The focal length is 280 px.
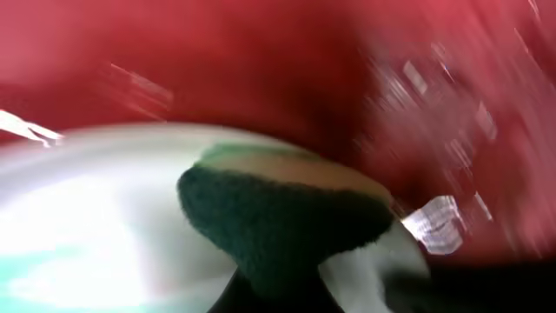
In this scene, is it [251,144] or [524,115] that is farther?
[524,115]

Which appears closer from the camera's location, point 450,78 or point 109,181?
point 109,181

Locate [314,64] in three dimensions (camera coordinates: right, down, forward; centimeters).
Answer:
(1.2, -3.1, 9.3)

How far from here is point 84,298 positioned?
86 mm

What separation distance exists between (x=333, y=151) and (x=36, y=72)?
89 mm

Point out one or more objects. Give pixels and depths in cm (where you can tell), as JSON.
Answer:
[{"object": "plate", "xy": [78, 217], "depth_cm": 8.1}, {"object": "dark green sponge", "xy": [278, 227]}]

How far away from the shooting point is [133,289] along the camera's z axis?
9.0 centimetres

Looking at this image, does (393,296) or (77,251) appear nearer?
(77,251)

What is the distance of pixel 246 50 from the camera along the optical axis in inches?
3.38

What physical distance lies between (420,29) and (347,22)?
3.0 cm

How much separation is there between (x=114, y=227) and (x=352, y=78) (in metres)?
0.090

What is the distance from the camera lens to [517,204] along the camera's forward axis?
0.138 m

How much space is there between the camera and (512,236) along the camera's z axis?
0.468 feet

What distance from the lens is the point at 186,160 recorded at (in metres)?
0.085

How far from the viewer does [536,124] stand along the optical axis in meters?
0.130

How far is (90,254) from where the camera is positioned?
0.084 m

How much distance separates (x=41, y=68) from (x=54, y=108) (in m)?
0.010

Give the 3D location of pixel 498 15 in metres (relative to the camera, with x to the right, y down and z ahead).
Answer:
(0.087, -0.056, 0.111)
